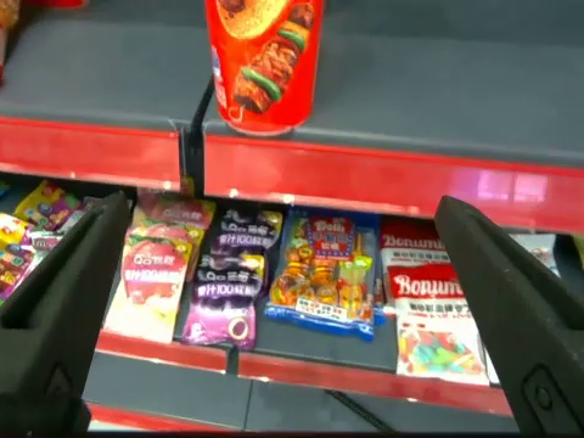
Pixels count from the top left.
Give me the depth of the red can seen at (262, 61). [centimeters]
22.3
Is the surface at (347, 220) at a shallower depth than the surface at (73, 331)?
no
Give an estimate of the distance between the surface at (142, 168) and the surface at (404, 386). [centimeters]
48.9
What depth does the camera see the surface at (142, 168) at (centimeters)?
27.8
distance the surface at (347, 220) and the red can seen at (262, 61)
[centimeters]
48.6
The surface at (392, 105) to the surface at (443, 391), how far (centimeters)?
46.4
camera to the surface at (392, 105) distance pls
[centimeters]
28.3
Estimate the distance from the camera to the surface at (215, 309). [centimeters]
59.6
